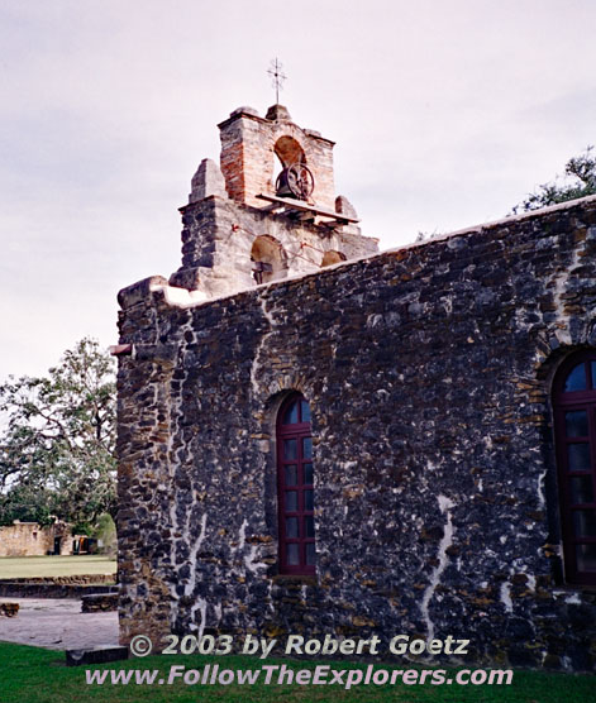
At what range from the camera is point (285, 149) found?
49.3ft

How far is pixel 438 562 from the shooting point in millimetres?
8795

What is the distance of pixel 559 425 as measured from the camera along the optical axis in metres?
8.33

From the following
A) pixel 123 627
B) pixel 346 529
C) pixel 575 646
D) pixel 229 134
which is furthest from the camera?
pixel 229 134

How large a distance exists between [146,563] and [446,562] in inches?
189

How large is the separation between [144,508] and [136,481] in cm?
42

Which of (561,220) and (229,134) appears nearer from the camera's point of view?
(561,220)

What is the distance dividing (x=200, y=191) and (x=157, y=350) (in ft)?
9.18

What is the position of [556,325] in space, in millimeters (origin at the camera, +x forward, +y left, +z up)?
(8259, -2443, 246)

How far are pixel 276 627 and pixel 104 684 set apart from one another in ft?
6.91

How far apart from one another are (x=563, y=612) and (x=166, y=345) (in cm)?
659

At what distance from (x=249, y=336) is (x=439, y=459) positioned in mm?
3311

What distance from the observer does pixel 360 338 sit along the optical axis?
32.4 feet

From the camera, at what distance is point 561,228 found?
832 centimetres

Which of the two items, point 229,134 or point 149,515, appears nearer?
point 149,515

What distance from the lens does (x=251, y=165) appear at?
46.1ft

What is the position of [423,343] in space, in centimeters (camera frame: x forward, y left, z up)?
(925, -133, 9)

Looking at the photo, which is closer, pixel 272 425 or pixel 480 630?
pixel 480 630

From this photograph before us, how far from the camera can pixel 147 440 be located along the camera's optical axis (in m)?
12.2

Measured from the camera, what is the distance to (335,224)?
600 inches

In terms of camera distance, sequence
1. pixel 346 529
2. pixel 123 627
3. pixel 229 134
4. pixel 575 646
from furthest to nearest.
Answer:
pixel 229 134
pixel 123 627
pixel 346 529
pixel 575 646

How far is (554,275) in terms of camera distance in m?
8.32

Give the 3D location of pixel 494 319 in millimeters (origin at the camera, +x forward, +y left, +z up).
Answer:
(8705, -1956, 322)
